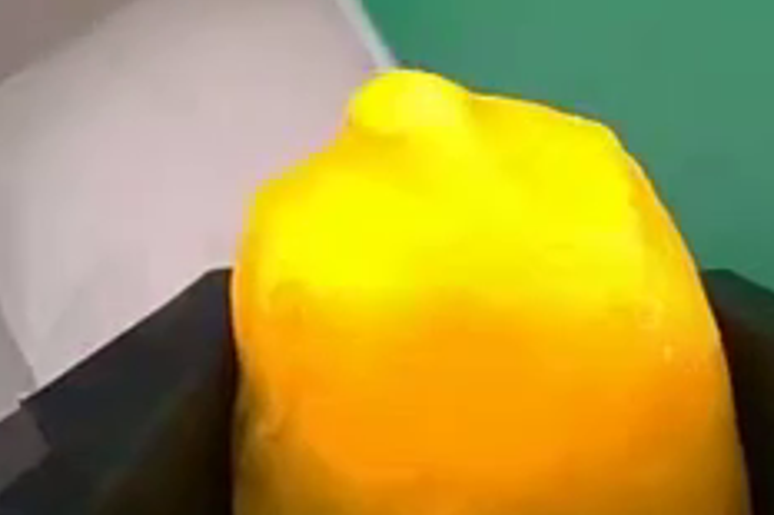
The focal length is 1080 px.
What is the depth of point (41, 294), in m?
0.31
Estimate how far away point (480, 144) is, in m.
0.09
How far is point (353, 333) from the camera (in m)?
0.09
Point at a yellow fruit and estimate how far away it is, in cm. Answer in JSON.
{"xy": [489, 470], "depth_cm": 8.2}
